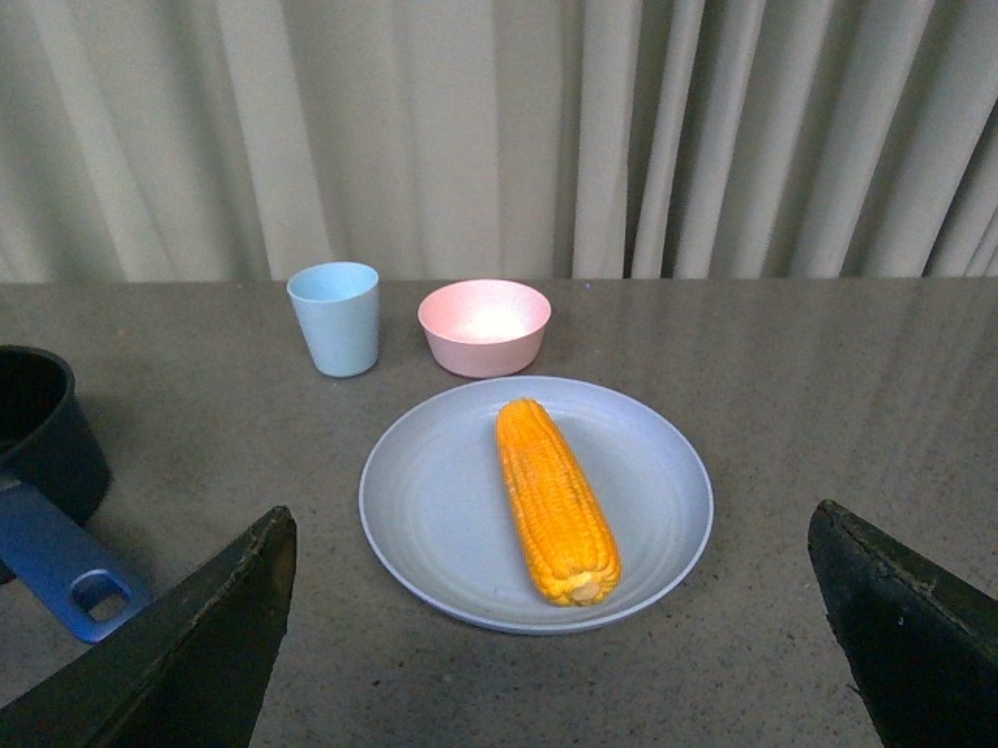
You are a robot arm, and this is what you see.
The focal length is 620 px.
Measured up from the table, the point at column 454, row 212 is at 0.079 meters.
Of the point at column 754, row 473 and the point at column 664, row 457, the point at column 664, row 457 is higher.
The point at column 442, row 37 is 0.247 meters above the table.
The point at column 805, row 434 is 0.000 meters above the table.
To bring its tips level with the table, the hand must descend 0.225 meters.
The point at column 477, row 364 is 0.019 meters above the table.
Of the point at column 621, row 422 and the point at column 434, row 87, the point at column 621, row 422 is lower.
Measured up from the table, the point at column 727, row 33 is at 0.251 meters.
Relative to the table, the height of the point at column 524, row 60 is 0.226 meters.
